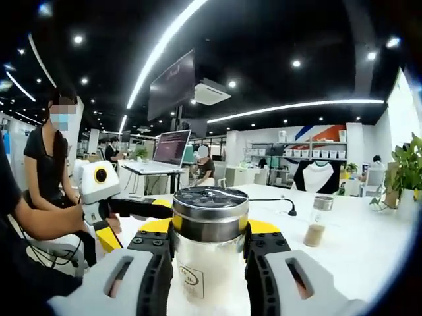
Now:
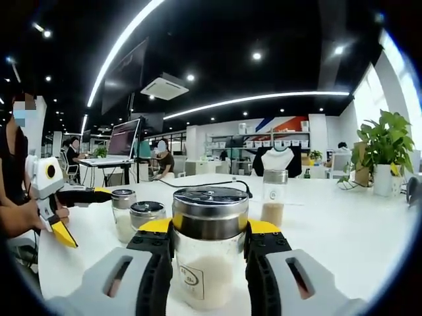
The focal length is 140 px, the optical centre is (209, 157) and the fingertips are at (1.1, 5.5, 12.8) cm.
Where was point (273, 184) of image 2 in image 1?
[320, 210]
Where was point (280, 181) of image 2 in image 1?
[326, 208]
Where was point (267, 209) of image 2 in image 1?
[311, 231]
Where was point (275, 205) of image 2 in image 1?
[318, 227]
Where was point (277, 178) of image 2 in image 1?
[325, 206]
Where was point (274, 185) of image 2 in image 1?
[321, 211]
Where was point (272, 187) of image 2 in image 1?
[319, 212]
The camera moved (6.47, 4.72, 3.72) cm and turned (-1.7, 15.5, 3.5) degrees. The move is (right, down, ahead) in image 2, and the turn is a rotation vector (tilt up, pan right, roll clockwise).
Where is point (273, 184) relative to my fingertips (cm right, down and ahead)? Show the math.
Same point in image 1: (320, 210)
Lens distortion: too large to triangulate
Estimated depth ≈ 24.8 cm
Right of the camera ≈ 12.4 cm
Down from the camera ≈ 5.2 cm
From the fingertips = (right, down, depth) - fingertips = (12.4, 5.2, 24.8) - (1.1, 5.5, 12.8) = (11.3, -0.3, 12.0) cm
Would closing now pinch that exact spot? no
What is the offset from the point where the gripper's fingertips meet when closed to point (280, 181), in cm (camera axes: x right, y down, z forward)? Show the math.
Same point in image 1: (326, 208)
Lens distortion: too large to triangulate
Estimated depth ≈ 24.2 cm
Right of the camera ≈ 13.6 cm
Down from the camera ≈ 4.5 cm
From the fingertips = (right, down, depth) - fingertips = (13.6, 4.5, 24.2) - (1.1, 5.5, 12.8) = (12.5, -1.0, 11.4) cm
Would closing now pinch that exact spot? no
